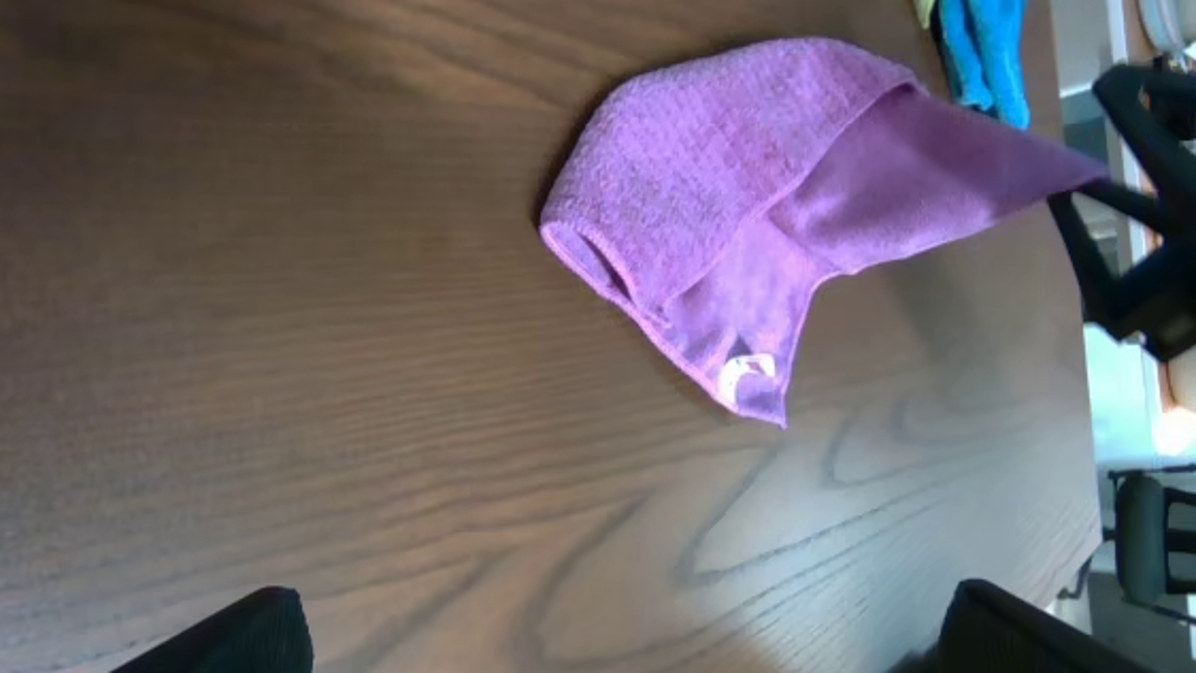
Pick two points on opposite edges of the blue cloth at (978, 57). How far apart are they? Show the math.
Actual span ≈ 6.0 cm
Endpoints: (946, 58), (1018, 56)
Span in pixels = √((1018 - 946)² + (58 - 56)²) = 72 px
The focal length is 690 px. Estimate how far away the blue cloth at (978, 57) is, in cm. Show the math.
Distance from the camera = focal length · actual span / span in pixels = 690 · 6.0 / 72 = 57.5 cm
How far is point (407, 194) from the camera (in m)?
0.255
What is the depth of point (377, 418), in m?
0.245
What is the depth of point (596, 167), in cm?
28.8
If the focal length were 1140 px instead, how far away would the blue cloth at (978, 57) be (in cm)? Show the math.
Distance from the camera = focal length · actual span / span in pixels = 1140 · 6.0 / 72 = 95.0 cm
